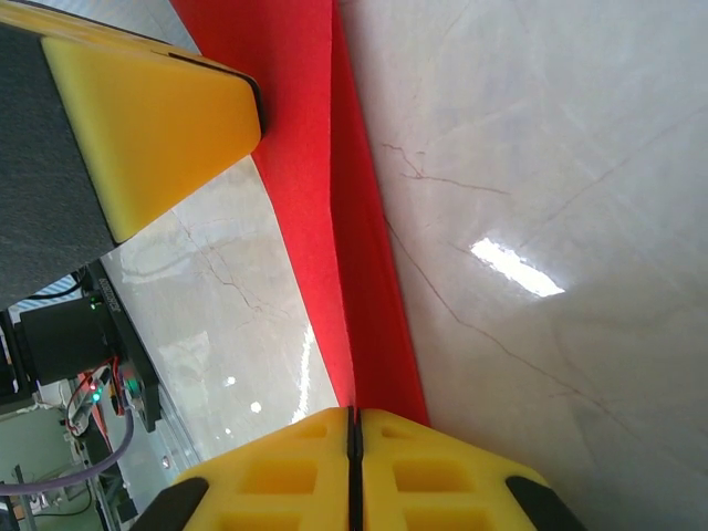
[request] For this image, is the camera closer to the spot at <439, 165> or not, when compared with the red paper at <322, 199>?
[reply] Yes
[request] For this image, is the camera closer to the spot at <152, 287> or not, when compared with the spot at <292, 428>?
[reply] No
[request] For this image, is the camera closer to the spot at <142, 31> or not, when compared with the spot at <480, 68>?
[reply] No
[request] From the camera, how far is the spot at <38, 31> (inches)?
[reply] Around 2.7 in
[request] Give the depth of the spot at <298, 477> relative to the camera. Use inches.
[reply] Around 2.8 in
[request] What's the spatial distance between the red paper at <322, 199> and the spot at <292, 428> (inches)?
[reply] Around 1.8 in
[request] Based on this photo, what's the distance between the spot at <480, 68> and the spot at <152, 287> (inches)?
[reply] Around 9.4 in
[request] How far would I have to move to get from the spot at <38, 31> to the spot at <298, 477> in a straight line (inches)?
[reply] Around 3.2 in
